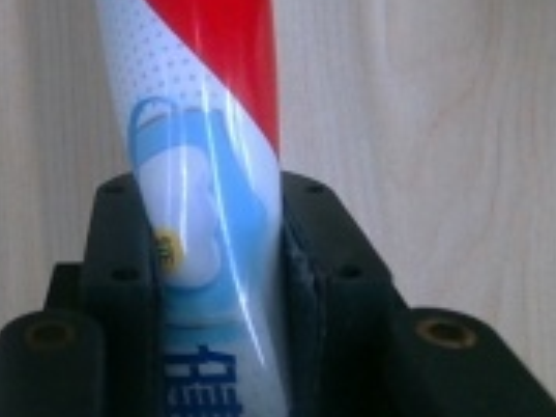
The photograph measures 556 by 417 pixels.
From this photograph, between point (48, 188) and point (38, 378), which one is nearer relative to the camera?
point (38, 378)

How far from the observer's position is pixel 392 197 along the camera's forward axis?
18.6 centimetres

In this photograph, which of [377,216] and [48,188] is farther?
[377,216]

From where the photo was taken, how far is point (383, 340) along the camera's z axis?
0.260 ft

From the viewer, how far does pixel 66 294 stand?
83mm

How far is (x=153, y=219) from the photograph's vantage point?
0.085 metres

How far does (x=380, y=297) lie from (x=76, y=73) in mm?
110

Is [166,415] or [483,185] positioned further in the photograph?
[483,185]

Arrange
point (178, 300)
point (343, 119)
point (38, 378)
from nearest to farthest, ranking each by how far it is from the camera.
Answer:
point (38, 378), point (178, 300), point (343, 119)

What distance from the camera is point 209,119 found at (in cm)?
8.4

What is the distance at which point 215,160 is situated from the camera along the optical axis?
0.084 m

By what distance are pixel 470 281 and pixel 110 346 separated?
0.448 ft

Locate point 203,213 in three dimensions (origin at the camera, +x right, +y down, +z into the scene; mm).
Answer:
(-9, 1, 84)

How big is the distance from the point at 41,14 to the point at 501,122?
124 mm

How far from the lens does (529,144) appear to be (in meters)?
0.195

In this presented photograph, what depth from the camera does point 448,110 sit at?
0.188 metres

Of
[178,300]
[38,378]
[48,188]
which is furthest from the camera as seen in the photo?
[48,188]

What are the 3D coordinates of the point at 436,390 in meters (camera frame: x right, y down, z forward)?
(0.014, 0.017, 0.068)

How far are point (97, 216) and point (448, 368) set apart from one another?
47mm

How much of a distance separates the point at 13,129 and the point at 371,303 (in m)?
0.111

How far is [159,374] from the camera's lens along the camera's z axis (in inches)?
3.22

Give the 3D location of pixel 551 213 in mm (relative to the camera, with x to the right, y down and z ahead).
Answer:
(72, 1, 199)

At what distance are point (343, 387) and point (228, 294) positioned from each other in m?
0.017
